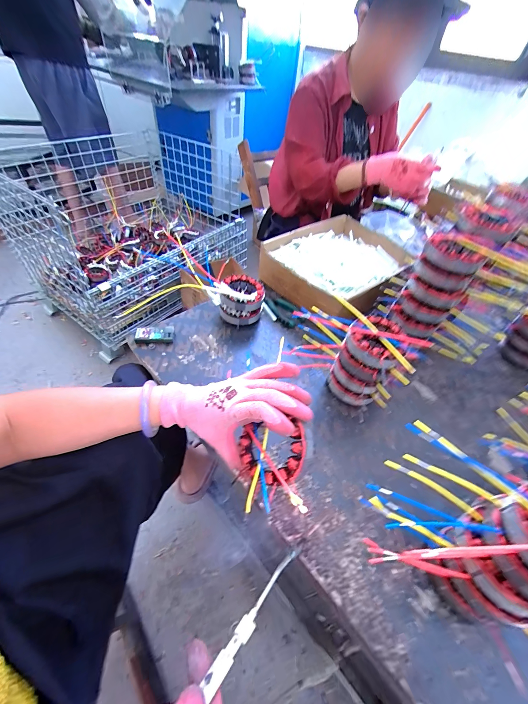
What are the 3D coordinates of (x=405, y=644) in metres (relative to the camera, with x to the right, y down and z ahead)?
(0.145, 0.299, 0.293)

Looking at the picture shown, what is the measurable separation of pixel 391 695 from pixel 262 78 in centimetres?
226.7

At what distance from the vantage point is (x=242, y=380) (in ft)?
1.119

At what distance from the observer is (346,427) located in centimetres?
45.7

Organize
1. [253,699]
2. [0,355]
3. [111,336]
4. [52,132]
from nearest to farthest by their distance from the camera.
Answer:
[253,699] < [111,336] < [0,355] < [52,132]

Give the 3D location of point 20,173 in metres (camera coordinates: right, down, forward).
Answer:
(-1.032, -0.757, 1.209)

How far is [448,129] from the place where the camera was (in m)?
1.495

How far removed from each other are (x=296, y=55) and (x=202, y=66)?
2.234ft

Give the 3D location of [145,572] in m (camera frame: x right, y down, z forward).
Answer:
(-0.310, 0.577, 0.748)

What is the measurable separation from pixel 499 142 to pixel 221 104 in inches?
56.43

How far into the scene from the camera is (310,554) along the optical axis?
33.6cm

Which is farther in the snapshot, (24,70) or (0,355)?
(24,70)

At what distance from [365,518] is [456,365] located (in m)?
0.372

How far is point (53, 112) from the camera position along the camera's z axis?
1577 millimetres

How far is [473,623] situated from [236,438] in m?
0.325

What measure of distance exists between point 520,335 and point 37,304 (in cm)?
178.5

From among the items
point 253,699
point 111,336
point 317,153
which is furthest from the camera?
point 111,336

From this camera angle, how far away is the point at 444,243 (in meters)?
0.418

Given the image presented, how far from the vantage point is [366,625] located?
30.0 centimetres

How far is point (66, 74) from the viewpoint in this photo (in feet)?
4.310

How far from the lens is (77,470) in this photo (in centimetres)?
34.0

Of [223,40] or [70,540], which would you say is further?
[223,40]

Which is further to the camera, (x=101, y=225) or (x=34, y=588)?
(x=101, y=225)
